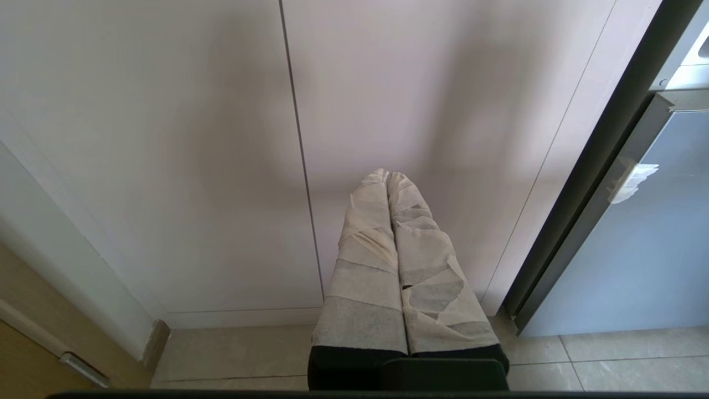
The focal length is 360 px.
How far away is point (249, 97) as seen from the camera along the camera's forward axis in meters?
0.569

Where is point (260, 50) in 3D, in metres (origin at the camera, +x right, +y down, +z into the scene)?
(-0.126, -0.209, 0.521)

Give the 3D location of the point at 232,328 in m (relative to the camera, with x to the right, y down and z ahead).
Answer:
(-0.340, 0.380, 1.069)

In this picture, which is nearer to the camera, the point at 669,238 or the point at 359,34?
the point at 359,34

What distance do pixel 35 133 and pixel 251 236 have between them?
0.394 meters

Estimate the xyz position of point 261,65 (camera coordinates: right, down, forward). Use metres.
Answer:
(-0.129, -0.194, 0.536)

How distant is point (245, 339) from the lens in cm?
105.2

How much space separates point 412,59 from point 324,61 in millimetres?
129

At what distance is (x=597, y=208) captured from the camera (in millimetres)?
693

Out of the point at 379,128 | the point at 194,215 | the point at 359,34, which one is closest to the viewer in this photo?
the point at 359,34

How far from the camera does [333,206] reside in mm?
748

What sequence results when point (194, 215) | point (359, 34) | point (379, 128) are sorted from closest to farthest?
point (359, 34), point (379, 128), point (194, 215)

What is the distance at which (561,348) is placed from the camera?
1049mm

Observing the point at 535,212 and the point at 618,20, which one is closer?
the point at 618,20

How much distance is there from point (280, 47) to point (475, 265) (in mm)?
689

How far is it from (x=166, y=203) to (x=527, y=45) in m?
0.677

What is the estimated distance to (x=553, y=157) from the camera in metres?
0.689

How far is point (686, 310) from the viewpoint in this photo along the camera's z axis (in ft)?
3.202

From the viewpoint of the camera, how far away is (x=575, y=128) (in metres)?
0.644

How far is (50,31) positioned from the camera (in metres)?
0.486

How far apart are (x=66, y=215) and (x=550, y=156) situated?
924 millimetres

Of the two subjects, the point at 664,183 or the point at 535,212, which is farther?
the point at 535,212

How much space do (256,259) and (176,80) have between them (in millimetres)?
441
